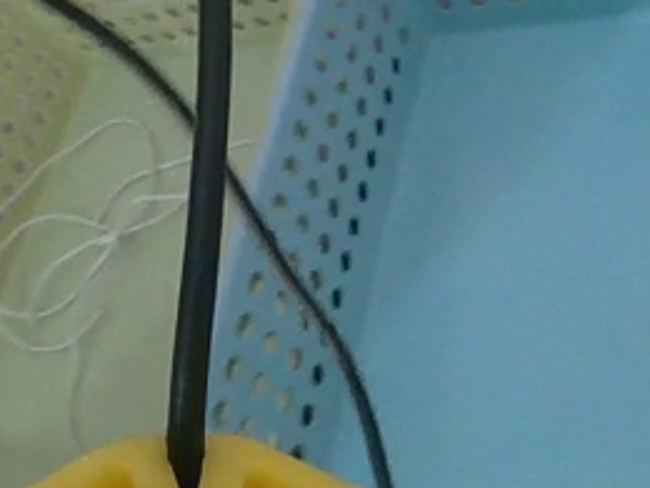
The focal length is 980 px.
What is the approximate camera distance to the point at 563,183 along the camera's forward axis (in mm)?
373

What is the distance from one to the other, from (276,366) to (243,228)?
49 millimetres

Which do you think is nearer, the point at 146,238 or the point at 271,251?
the point at 271,251

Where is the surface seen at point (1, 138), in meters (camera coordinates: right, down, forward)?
(-0.168, -0.054, 0.491)

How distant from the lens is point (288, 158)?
1.148 ft

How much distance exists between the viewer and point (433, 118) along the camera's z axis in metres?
0.413

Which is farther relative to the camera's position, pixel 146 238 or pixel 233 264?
pixel 146 238

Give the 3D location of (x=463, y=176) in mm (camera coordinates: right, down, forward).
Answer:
(54, -27, 394)

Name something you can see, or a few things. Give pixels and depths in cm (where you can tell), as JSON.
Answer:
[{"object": "thin white cable", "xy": [68, 236]}, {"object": "blue basket", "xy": [388, 93], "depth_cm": 40.8}]

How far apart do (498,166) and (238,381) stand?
13.6 centimetres

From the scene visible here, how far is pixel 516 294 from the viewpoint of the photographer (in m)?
0.364

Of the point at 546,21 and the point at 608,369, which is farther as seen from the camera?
the point at 546,21

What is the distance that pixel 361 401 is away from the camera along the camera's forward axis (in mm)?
369

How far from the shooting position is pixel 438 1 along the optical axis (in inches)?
16.15

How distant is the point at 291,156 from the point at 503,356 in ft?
0.330

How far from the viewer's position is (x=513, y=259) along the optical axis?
37.0cm

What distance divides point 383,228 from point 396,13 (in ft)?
0.298

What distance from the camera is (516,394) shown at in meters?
0.348
